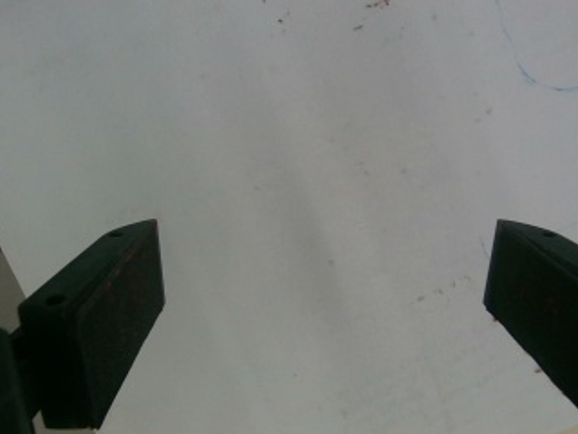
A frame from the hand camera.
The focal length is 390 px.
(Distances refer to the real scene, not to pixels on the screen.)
range point 170,380 to point 11,264: 0.11 meters
d(point 452,31, point 353,84): 0.06 meters
point 11,264 camera depth: 0.21 meters
point 353,84 distance to camera: 0.21 meters
Euclidean point 367,223–point 501,123: 0.09 meters
